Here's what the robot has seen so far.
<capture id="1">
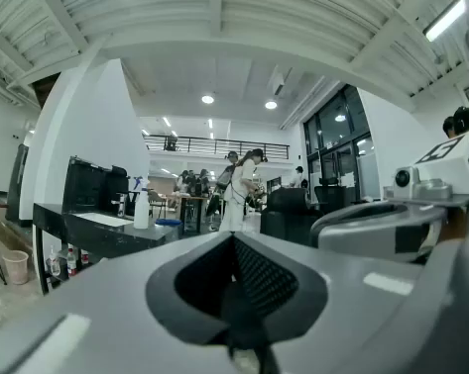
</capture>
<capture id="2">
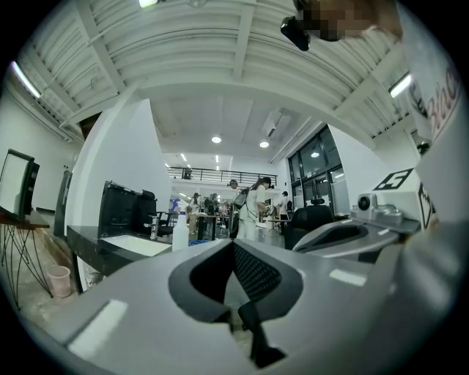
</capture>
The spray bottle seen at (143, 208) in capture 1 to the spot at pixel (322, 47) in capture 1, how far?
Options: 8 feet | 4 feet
8 feet
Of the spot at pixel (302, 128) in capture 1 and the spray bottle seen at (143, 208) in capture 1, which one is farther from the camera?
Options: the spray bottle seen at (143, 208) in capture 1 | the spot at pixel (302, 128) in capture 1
the spot at pixel (302, 128) in capture 1
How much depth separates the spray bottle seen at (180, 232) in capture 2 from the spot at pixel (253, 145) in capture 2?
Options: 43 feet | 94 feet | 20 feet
20 feet
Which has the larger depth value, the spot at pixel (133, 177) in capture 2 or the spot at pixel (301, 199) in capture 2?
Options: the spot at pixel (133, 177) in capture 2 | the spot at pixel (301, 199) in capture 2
the spot at pixel (301, 199) in capture 2
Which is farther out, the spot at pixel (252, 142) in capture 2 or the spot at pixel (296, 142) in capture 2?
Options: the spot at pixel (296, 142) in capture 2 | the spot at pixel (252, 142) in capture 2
the spot at pixel (252, 142) in capture 2
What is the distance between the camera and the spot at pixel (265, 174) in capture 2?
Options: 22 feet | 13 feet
22 feet
